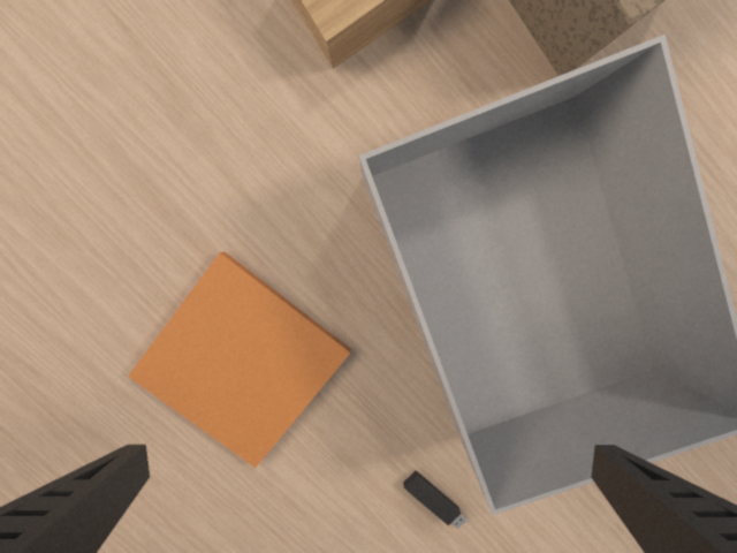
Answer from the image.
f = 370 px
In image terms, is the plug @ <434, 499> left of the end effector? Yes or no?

no

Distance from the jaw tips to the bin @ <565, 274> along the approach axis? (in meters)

Roughly 0.128 meters.

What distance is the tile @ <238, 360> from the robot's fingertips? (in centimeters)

Looks like 14.5 centimeters.

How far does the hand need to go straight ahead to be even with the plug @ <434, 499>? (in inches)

Something like 4.7 inches.

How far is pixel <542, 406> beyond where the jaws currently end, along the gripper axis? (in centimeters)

Looks like 12.5 centimeters.

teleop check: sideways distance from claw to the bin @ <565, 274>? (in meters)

Approximately 0.106 meters right.

